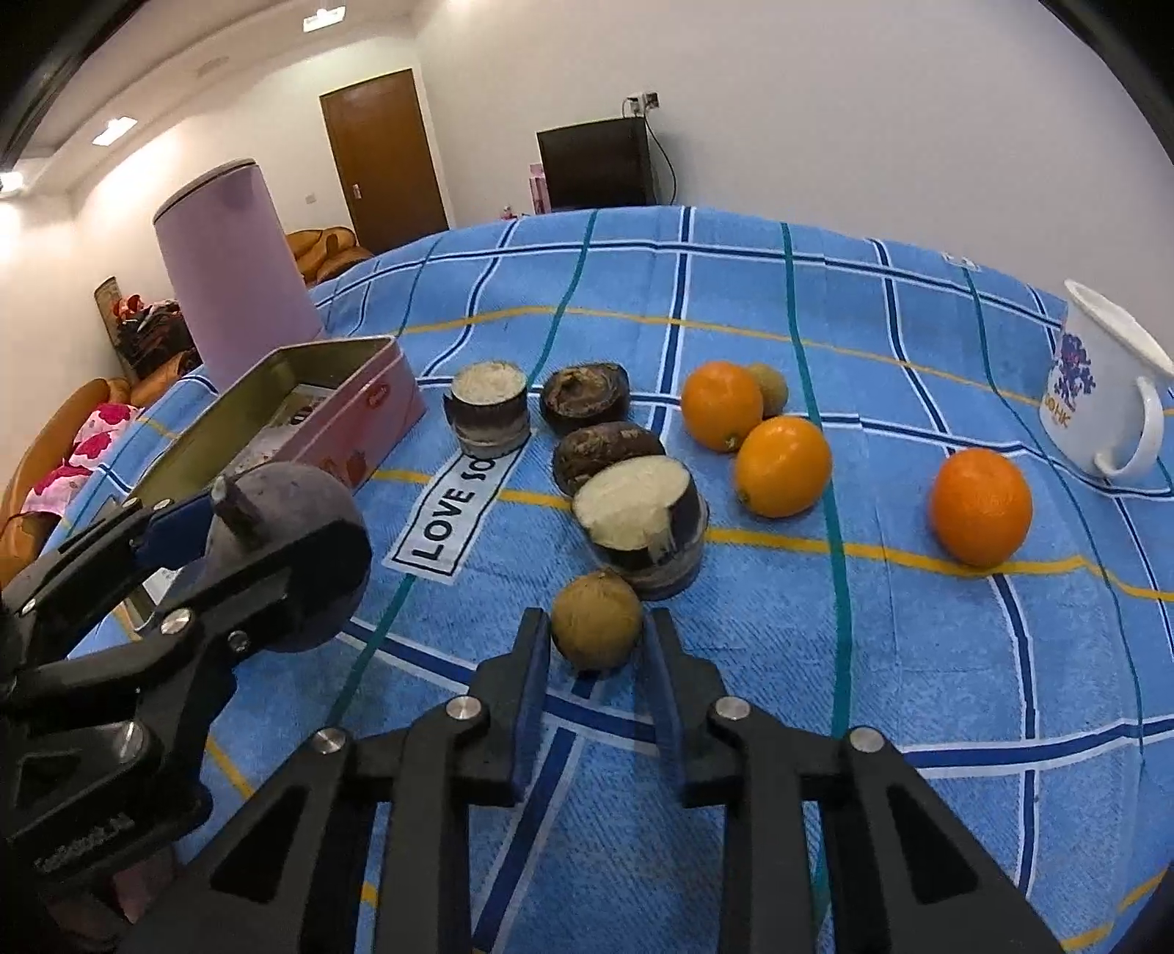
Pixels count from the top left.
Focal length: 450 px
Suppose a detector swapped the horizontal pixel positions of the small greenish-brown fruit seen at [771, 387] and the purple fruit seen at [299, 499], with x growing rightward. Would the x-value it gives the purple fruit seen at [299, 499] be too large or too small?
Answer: Too large.
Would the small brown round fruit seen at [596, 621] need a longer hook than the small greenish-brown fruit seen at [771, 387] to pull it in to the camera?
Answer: No.
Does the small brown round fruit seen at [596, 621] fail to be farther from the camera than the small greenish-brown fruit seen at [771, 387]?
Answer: Yes.
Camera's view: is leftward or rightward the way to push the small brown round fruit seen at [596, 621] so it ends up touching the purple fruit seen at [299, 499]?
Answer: Leftward.
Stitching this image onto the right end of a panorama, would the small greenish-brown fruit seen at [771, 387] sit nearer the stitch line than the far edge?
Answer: No.
